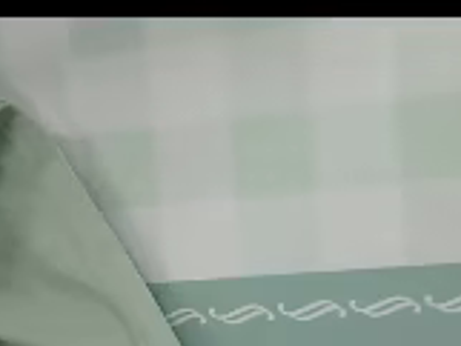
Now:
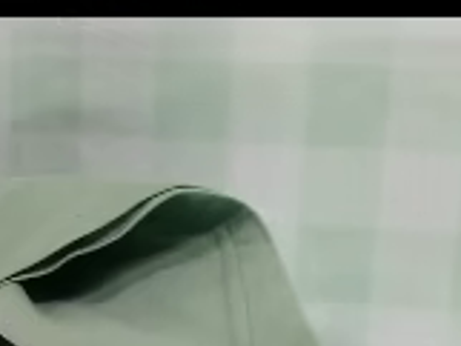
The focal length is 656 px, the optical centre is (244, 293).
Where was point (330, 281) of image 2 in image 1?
[278, 170]
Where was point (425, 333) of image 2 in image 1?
[388, 209]
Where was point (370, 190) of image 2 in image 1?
[305, 63]
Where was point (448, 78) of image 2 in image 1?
out of view
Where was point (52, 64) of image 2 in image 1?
out of view
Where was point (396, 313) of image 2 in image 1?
[353, 192]
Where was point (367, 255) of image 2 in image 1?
[313, 135]
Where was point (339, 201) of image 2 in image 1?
[274, 82]
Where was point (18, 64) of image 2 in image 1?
out of view
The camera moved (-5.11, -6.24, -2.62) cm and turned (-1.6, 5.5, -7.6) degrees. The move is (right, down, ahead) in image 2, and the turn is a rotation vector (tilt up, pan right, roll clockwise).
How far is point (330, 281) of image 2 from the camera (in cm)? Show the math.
Same point in image 1: (278, 170)
Lens distortion: small
Corrected for the turn = (278, 170) rotated by (1.6, -5.5, 7.6) degrees = (232, 153)
Parallax in y = 153 − 281 = -128 px
Pixels from centre = 153 − 293 = -140 px
Depth = (focal length × move down − pixels from centre × move ahead) ÷ parallax = (656 × (-6.24) − (-140) × (-2.62)) ÷ (-128) = (-4093.44 − 366.8) ÷ (-128) = -4460.24 ÷ (-128) = 34.8 cm
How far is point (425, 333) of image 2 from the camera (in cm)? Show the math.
Same point in image 1: (388, 209)
Lens distortion: small
Corrected for the turn = (388, 209) rotated by (1.6, -5.5, 7.6) degrees = (335, 207)
Parallax in y = 207 − 333 = -126 px
Pixels from centre = 207 − 293 = -86 px
Depth = (focal length × move down − pixels from centre × move ahead) ÷ parallax = (656 × (-6.24) − (-86) × (-2.62)) ÷ (-126) = (-4093.44 − 225.32) ÷ (-126) = -4318.76 ÷ (-126) = 34.3 cm
